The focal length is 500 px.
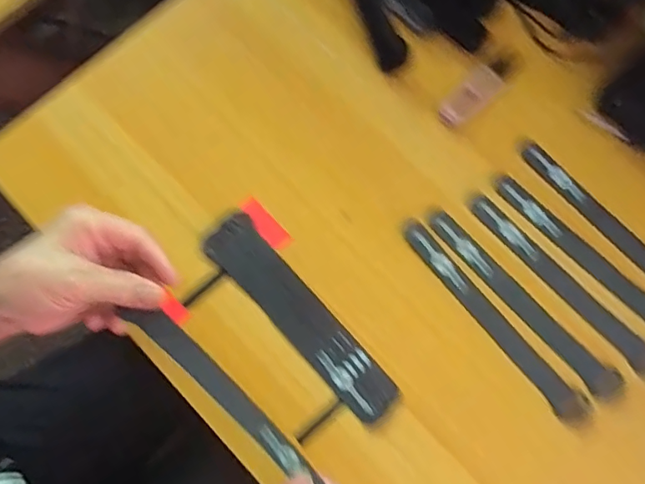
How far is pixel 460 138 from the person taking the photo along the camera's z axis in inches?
17.88

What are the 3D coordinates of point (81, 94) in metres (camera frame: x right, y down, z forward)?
(-0.218, -0.133, 0.435)

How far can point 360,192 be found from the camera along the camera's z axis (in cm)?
44.5

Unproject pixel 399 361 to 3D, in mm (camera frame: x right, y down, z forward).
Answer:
(63, 99, 418)

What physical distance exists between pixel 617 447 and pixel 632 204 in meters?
0.209

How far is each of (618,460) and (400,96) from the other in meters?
0.341

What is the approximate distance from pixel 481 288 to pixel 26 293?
13.35 inches

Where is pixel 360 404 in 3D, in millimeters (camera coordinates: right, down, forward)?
(29, 127, 393)

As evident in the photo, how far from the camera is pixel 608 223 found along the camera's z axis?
46.5 cm

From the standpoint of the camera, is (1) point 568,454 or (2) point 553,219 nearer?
(1) point 568,454

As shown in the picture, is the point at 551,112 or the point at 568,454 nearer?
the point at 568,454

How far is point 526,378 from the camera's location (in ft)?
1.349

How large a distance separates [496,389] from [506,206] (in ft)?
0.497

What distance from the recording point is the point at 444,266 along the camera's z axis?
425mm

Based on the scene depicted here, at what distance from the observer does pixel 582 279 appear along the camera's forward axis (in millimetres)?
437

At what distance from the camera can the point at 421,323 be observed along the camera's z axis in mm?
422

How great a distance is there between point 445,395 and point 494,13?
0.342 metres

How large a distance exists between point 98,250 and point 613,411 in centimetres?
41.0

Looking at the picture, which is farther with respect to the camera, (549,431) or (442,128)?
(442,128)

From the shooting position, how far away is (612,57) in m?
0.487

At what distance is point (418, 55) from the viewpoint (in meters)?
0.465
